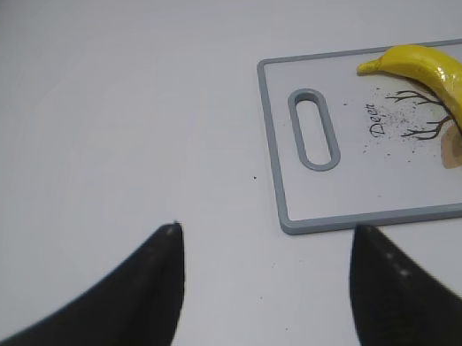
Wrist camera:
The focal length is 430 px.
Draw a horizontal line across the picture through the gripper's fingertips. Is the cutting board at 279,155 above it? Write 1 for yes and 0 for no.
1.

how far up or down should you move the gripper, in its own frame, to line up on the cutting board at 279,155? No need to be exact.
The up/down move of the end effector in its own frame that lines it up with the cutting board at 279,155 is 0.09 m down.

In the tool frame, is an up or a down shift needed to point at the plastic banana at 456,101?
To aim directly at the plastic banana at 456,101, the end effector must shift, in its own frame, down.

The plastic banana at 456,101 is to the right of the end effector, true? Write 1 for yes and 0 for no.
1

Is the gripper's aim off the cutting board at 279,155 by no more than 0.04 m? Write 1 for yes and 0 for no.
0

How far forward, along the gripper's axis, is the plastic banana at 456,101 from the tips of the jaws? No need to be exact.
Only counting the approach direction, the plastic banana at 456,101 is forward of the fingertip plane by 0.32 m.

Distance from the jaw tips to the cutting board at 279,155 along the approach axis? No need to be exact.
Depth-wise, along the approach, the cutting board at 279,155 lies in front of the fingers by 0.30 m.

